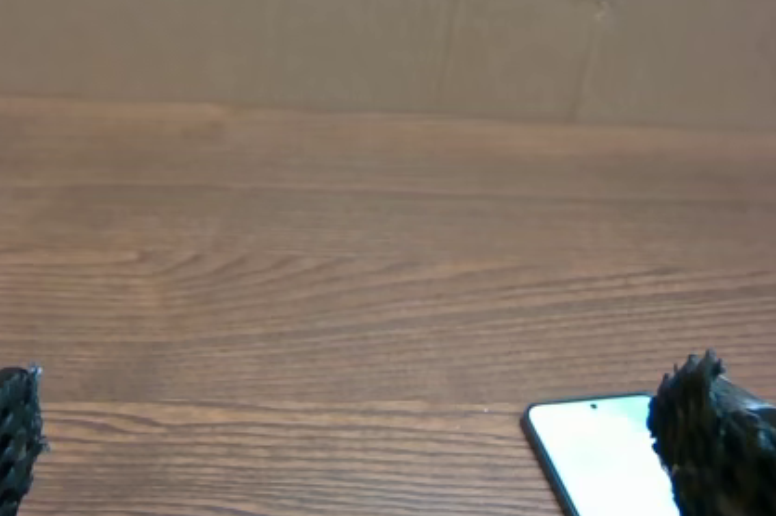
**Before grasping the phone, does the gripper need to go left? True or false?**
false

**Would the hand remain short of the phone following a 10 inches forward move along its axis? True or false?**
false

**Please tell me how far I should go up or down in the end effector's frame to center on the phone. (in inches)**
6.3 down

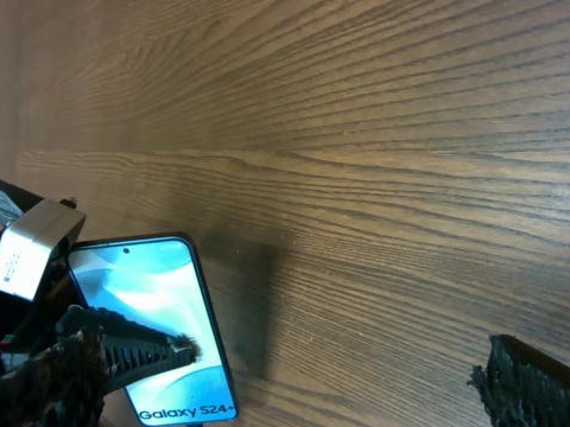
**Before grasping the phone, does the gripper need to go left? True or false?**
true

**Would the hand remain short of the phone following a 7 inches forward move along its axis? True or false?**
false

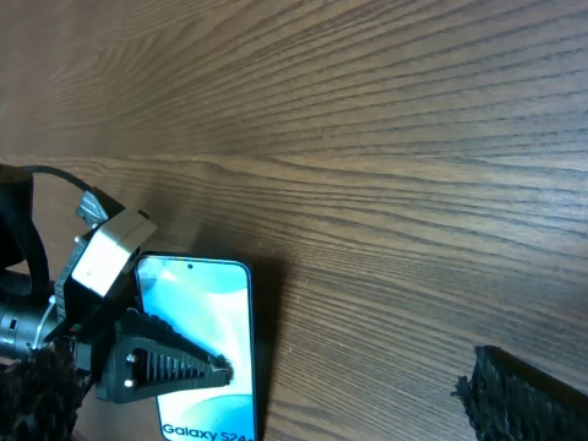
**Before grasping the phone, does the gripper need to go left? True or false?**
true

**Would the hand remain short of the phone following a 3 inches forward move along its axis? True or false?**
true

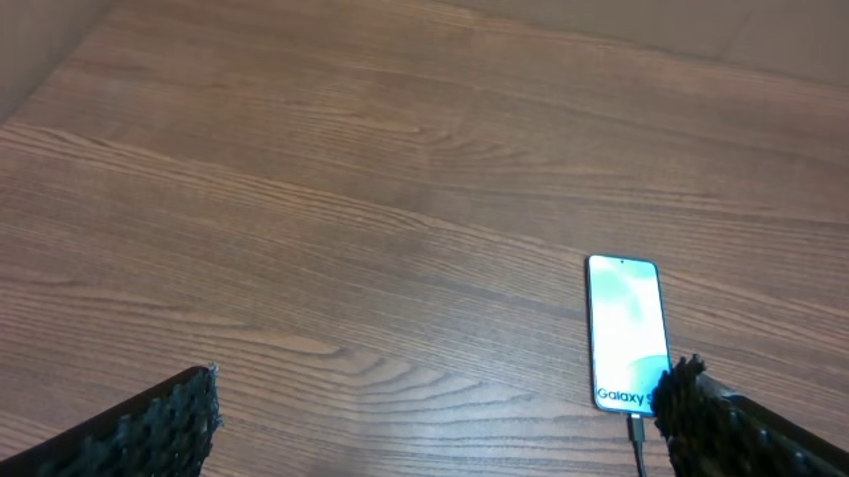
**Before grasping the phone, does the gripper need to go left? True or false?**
false

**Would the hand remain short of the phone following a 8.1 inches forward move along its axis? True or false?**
true

